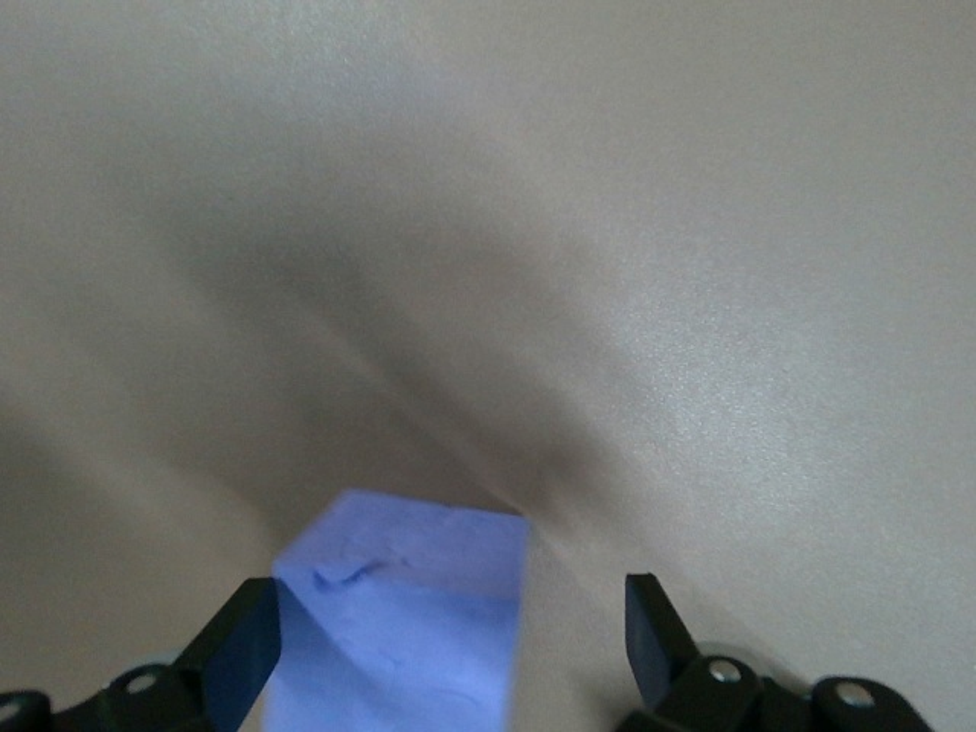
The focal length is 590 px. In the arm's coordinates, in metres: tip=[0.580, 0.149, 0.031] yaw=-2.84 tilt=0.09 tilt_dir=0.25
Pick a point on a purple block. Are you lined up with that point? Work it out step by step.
Purple block: pixel (404, 610)
Going straight down, the gripper lands at: (452, 583)
Offset right in the image ≈ -0.007 m
Offset up in the image ≈ 0.008 m (as if seen from straight overhead; perspective puts the point's pixel below the landing spot)
Image right, in the arm's axes = (cos(yaw), sin(yaw)) = (cos(-2.84), sin(-2.84)) = (-0.955, -0.297)
Image up, in the arm's axes = (-sin(yaw), cos(yaw)) = (0.297, -0.955)
Move = offset right × image right + offset up × image up = -0.007 × (-0.955, -0.297) + 0.008 × (0.297, -0.955) = (0.009, -0.006) m
Goal = tip + move = (0.580, 0.149) + (0.009, -0.006) = (0.589, 0.143) m
Distance to move = √(0.009² + (-0.006)²) = 0.011 m
Lined up (within 0.02 m)? 0.011 < 0.02, so yes
